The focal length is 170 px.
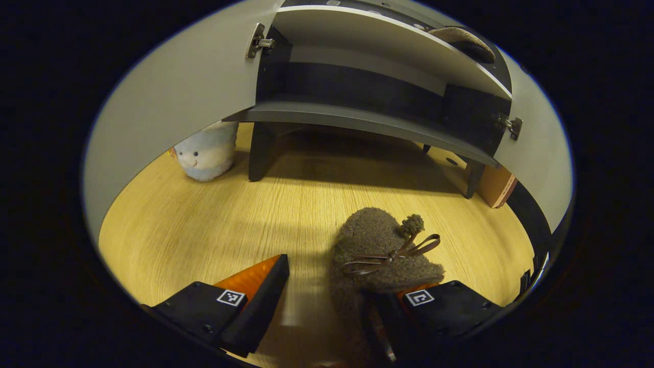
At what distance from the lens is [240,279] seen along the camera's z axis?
0.083 meters

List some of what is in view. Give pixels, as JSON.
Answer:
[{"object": "brown shoe", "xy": [375, 255]}, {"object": "floor", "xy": [214, 220]}]

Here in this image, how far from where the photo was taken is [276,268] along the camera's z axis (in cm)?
10.7

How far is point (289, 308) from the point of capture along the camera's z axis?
0.111 meters

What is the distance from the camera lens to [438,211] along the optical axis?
0.254m

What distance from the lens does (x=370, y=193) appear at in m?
0.269

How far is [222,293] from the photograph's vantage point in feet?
0.191
